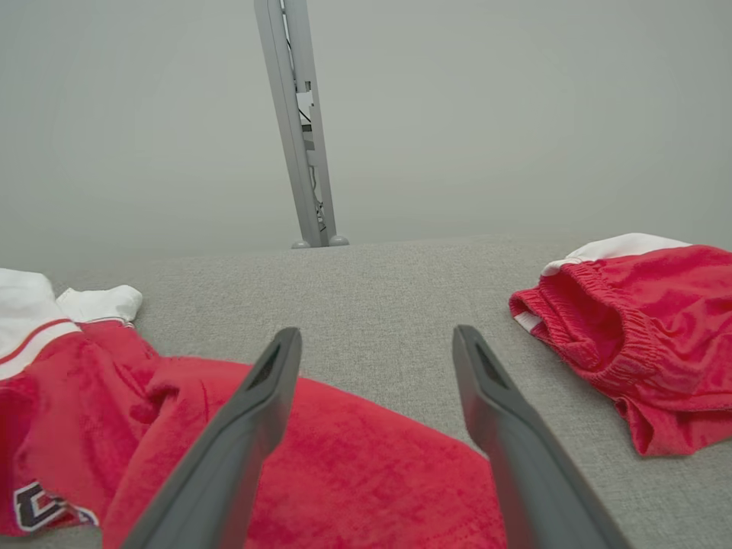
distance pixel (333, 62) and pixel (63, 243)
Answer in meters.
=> about 0.610m
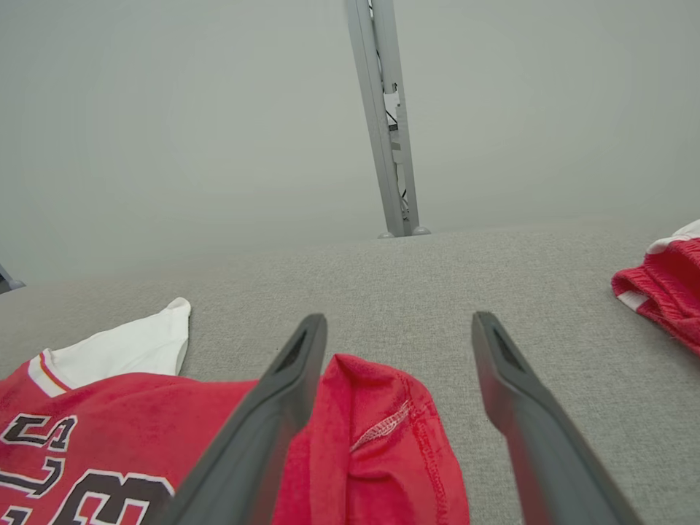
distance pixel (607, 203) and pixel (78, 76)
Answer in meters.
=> about 0.993m
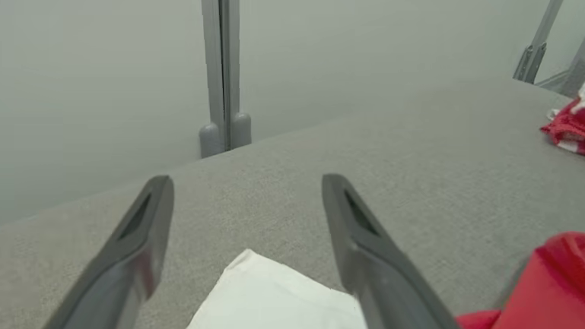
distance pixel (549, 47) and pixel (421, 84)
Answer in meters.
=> about 0.537m
